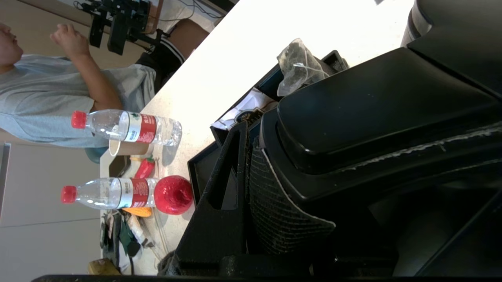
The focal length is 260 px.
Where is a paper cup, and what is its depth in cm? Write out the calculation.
Pixel: (120, 148)
Edge pixels: (109, 147), (150, 152)
Apparent size = sqrt((150 - 109)**2 + (152 - 147)**2) = 41 px
Actual size ~ 10.2 cm
Distance from the camera = focal length * actual size / apparent size = 260 * 10.2 / 41 = 64.7 cm
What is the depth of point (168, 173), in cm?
62.1
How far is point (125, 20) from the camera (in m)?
0.955
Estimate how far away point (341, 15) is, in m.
0.331
